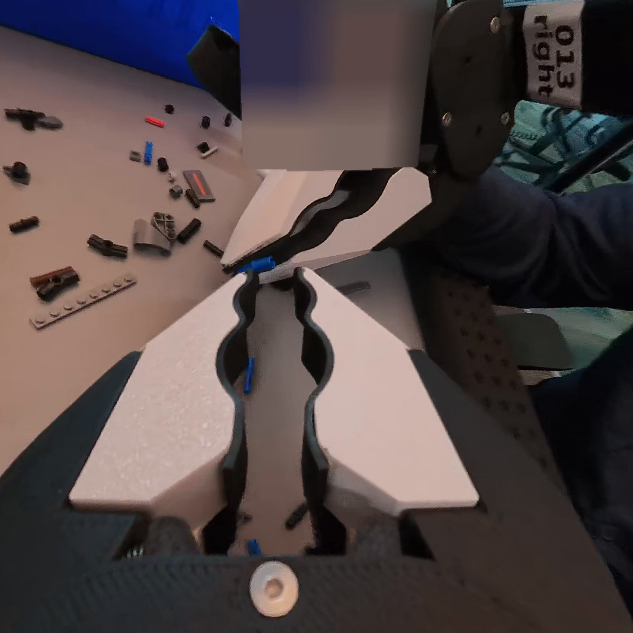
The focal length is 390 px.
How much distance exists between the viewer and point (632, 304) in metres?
0.436

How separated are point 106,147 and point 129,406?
287 millimetres

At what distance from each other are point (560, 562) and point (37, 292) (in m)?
0.244

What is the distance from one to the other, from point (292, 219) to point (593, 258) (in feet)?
1.262

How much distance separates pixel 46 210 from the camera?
23.7cm

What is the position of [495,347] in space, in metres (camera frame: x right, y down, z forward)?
(0.163, 0.029, 0.388)

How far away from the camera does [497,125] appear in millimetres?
198

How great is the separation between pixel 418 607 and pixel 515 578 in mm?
16

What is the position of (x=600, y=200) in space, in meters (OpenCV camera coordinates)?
(0.273, -0.115, 0.418)

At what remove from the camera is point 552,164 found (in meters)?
2.969

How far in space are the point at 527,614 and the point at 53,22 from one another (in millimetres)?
444

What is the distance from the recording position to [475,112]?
18.6 cm

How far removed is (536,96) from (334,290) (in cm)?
15.0

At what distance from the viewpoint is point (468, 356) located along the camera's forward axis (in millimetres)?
356

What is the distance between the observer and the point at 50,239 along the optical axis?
229 mm

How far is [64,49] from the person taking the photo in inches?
12.41

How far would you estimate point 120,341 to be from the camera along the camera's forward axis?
0.222 meters

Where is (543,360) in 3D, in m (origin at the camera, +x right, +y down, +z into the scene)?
(0.334, 0.065, 0.635)
